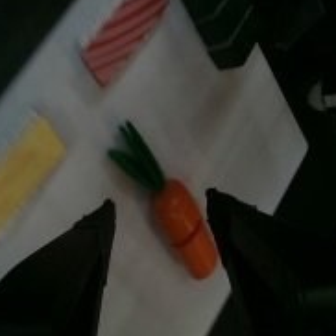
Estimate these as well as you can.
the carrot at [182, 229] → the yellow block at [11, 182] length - 13.3 centimetres
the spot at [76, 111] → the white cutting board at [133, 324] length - 15.9 centimetres
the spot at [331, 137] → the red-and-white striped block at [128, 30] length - 28.7 centimetres
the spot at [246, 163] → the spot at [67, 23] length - 20.2 centimetres
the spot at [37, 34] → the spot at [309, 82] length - 28.6 centimetres
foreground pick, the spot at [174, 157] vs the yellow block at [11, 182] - the yellow block at [11, 182]
